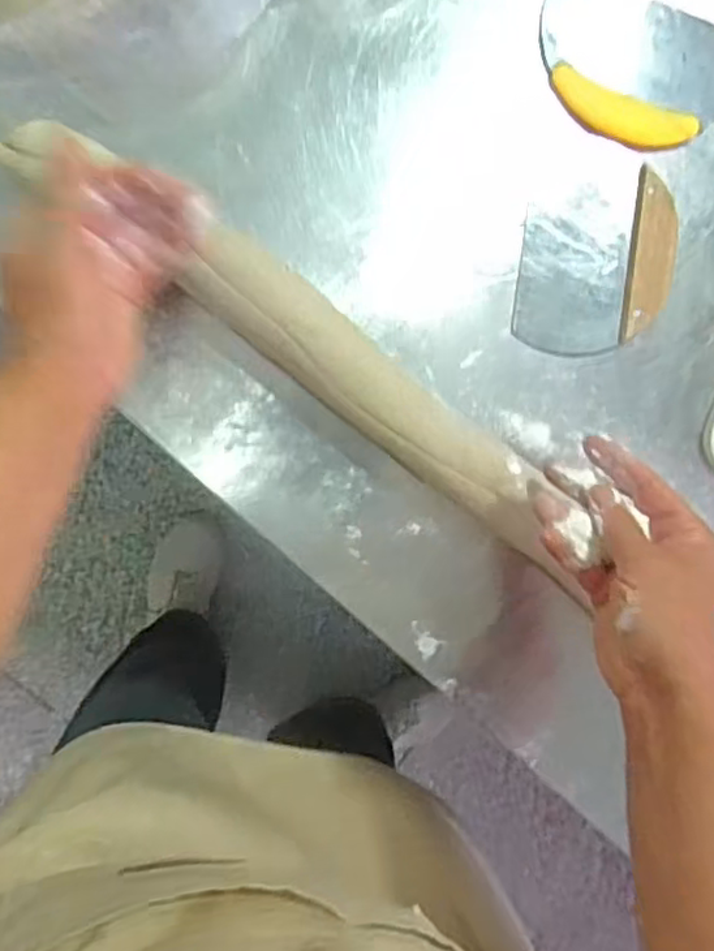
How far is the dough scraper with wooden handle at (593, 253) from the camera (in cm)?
57.4
